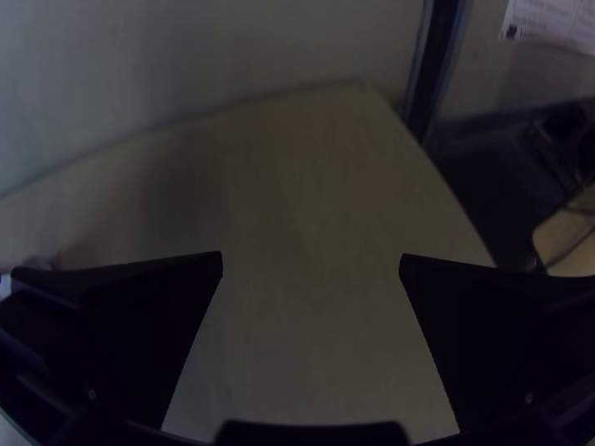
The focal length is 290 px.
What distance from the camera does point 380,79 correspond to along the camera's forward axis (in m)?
0.461

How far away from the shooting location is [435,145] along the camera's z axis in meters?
0.665

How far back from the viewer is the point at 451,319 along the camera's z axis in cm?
7.1

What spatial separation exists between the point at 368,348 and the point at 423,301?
184 mm

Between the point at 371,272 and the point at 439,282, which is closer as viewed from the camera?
the point at 439,282

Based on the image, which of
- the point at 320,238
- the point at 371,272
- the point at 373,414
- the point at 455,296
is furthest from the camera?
the point at 320,238

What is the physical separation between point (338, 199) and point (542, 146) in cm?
205.4

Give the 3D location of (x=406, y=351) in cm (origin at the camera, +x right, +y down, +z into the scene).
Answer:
(10.1, 12.7, 24.0)

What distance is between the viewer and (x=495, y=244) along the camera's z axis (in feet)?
3.743

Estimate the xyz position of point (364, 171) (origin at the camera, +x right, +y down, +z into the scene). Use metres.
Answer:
(0.083, -0.064, 0.345)

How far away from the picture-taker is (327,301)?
0.271m

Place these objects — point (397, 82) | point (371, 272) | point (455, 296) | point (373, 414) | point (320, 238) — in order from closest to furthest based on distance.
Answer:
point (455, 296)
point (373, 414)
point (371, 272)
point (320, 238)
point (397, 82)

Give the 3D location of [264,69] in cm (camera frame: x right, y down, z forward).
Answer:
(-5.3, -23.6, 39.3)

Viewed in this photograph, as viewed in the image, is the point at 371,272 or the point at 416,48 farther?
the point at 416,48

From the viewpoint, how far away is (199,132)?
40.0 cm

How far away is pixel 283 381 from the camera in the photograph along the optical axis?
0.772 ft

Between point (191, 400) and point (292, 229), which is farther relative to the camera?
point (292, 229)

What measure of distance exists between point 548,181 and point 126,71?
207.7cm

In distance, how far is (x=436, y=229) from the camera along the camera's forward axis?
0.980 ft

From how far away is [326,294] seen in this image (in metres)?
0.275

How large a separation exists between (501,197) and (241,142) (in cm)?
145.9

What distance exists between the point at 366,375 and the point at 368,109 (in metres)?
0.364

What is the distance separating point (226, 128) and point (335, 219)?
218mm
